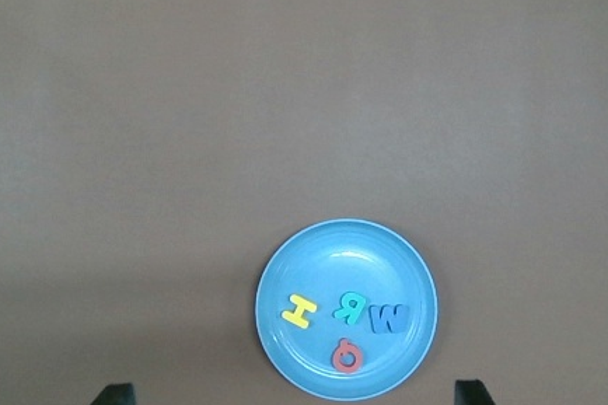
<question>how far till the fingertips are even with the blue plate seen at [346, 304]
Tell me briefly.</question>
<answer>429 millimetres in the pointing direction.</answer>
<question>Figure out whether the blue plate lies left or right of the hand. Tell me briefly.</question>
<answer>right</answer>
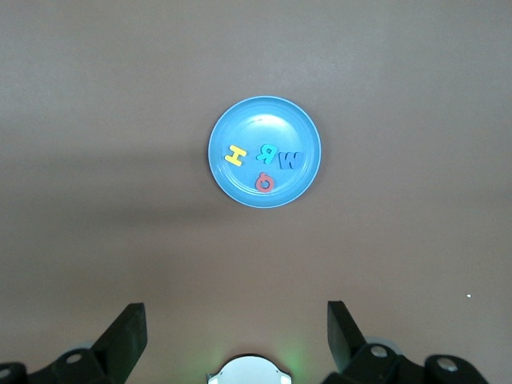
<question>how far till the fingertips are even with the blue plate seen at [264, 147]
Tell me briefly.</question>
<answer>403 millimetres in the pointing direction.</answer>
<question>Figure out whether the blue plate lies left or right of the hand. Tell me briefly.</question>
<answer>right</answer>
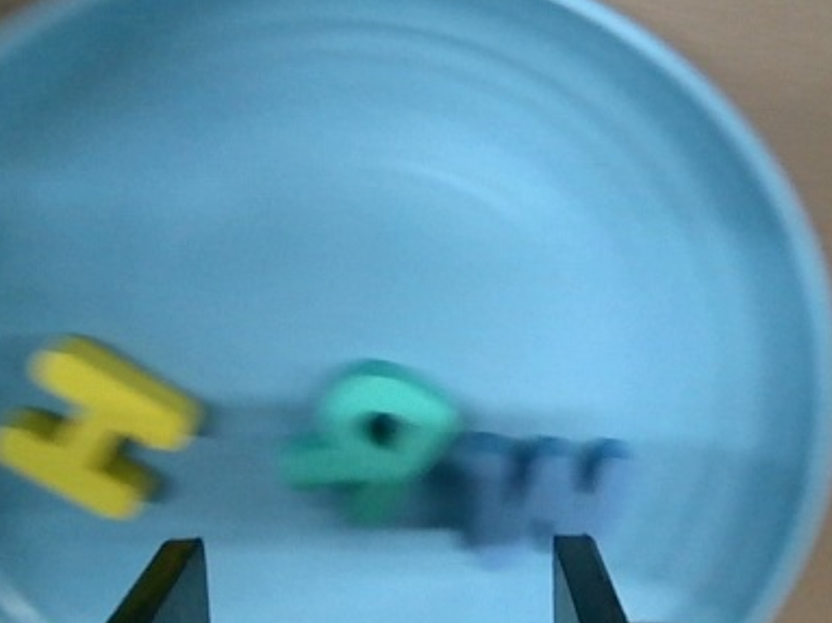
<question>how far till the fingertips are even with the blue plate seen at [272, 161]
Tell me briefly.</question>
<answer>7 millimetres in the pointing direction.</answer>
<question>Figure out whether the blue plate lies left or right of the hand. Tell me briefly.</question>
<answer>left</answer>
